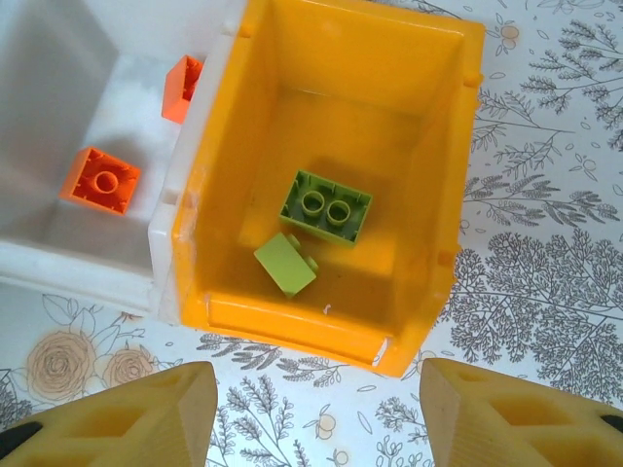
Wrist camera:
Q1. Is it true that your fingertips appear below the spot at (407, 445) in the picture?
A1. no

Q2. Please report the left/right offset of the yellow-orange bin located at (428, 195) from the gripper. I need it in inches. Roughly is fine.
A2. right by 2 in

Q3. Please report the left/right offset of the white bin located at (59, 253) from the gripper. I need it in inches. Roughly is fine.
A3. left by 5 in

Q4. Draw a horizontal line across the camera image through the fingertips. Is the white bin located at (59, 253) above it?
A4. yes

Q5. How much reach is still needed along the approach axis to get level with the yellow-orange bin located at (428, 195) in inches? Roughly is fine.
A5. 5 in

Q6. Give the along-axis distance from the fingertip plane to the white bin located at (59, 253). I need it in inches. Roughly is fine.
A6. 4 in

